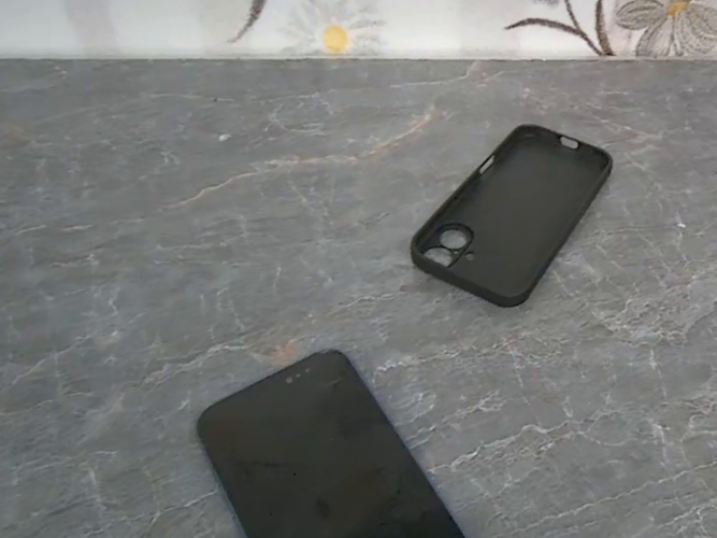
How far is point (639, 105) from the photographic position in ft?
1.687

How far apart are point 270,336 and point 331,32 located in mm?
304

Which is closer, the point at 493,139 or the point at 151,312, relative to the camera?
the point at 151,312

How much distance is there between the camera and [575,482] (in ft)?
1.038

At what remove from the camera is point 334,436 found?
0.343 metres

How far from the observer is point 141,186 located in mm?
499

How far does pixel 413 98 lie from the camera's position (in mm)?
541

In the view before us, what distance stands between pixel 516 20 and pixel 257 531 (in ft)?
1.442

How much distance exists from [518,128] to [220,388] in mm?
245

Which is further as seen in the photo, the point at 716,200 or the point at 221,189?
the point at 221,189

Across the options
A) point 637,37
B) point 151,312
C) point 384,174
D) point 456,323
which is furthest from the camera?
point 637,37

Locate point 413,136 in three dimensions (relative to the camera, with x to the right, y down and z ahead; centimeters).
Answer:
(4.1, -8.5, 51.1)

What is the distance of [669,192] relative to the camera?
44.4 centimetres

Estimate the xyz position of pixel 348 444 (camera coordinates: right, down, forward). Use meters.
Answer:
(0.000, 0.073, 0.340)

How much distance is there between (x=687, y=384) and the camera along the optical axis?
340 mm

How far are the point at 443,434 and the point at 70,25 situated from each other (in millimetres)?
445

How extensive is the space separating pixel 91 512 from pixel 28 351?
98 mm

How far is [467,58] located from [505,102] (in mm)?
63

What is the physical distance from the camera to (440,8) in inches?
23.62

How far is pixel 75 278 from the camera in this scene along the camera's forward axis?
17.69 inches

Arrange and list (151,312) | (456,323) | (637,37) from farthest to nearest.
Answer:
1. (637,37)
2. (151,312)
3. (456,323)

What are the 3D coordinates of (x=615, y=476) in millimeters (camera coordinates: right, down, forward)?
(117, 90, 315)

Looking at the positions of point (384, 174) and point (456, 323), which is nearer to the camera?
point (456, 323)
